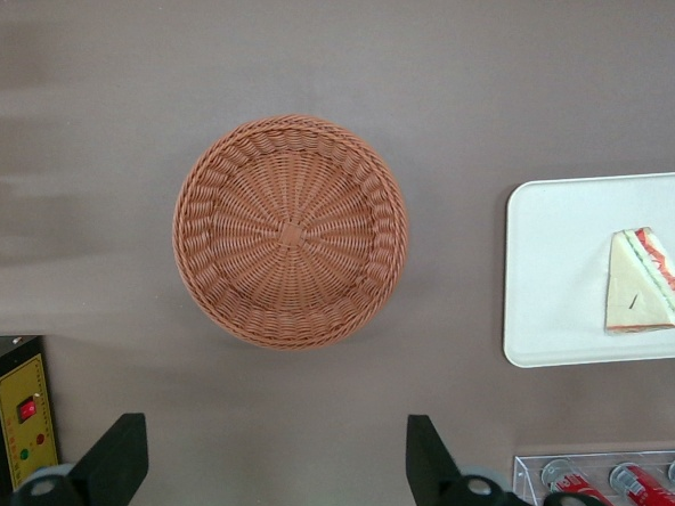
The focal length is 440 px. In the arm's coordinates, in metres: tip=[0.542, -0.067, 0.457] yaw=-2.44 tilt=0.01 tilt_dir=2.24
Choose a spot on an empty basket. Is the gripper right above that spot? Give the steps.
Empty basket: at (290, 231)
Going straight down, the gripper lands at: (302, 262)
Gap right in the image ≈ -0.016 m
Gap up in the image ≈ 0.041 m
Image right, in the arm's axes = (cos(yaw), sin(yaw)) = (cos(-2.44), sin(-2.44)) = (-0.764, -0.645)
Image up, in the arm's axes = (-sin(yaw), cos(yaw)) = (0.645, -0.764)
Move = gap right · image right + gap up · image up = -0.016 · (-0.764, -0.645) + 0.041 · (0.645, -0.764) = (0.039, -0.021) m
Target = tip + move = (0.542, -0.067) + (0.039, -0.021) = (0.581, -0.088) m
Length of the move = √(0.039² + (-0.021)²) = 0.044 m
Lined up (within 0.02 m)? 0.044 ≥ 0.02, so no
